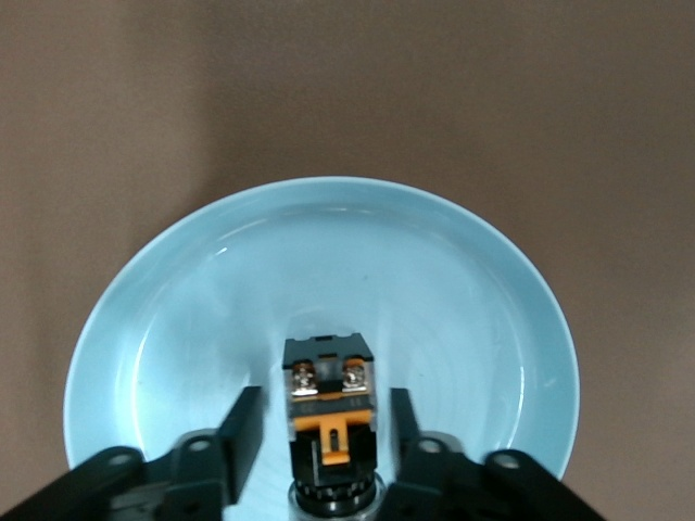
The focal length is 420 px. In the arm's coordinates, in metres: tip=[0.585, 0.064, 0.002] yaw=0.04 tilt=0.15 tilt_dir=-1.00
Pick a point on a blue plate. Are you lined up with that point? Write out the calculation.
Blue plate: at (326, 250)
Where the gripper would land: (324, 424)
Error right in the image ≈ 0.004 m
Error up in the image ≈ 0.069 m
Image right, in the arm's axes = (cos(yaw), sin(yaw)) = (cos(0.04), sin(0.04)) = (0.999, 0.040)
Image up, in the arm's axes = (-sin(yaw), cos(yaw)) = (-0.040, 0.999)
Move = error right × image right + error up × image up = 0.004 × (0.999, 0.040) + 0.069 × (-0.040, 0.999) = (0.001, 0.069) m
Goal = tip + move = (0.585, 0.064) + (0.001, 0.069) = (0.586, 0.133) m
Length of the move = √(0.001² + 0.069²) = 0.069 m
Lined up (within 0.02 m)? 0.069 ≥ 0.02, so no
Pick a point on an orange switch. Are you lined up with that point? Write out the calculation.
Orange switch: at (329, 386)
Where the gripper would land: (324, 424)
Error right in the image ≈ 0.002 m
Error up in the image ≈ 0.031 m
Image right, in the arm's axes = (cos(yaw), sin(yaw)) = (cos(0.04), sin(0.04)) = (0.999, 0.040)
Image up, in the arm's axes = (-sin(yaw), cos(yaw)) = (-0.040, 0.999)
Move = error right × image right + error up × image up = 0.002 × (0.999, 0.040) + 0.031 × (-0.040, 0.999) = (0.001, 0.031) m
Goal = tip + move = (0.585, 0.064) + (0.001, 0.031) = (0.586, 0.095) m
Length of the move = √(0.001² + 0.031²) = 0.031 m
Lined up (within 0.02 m)? 0.031 ≥ 0.02, so no
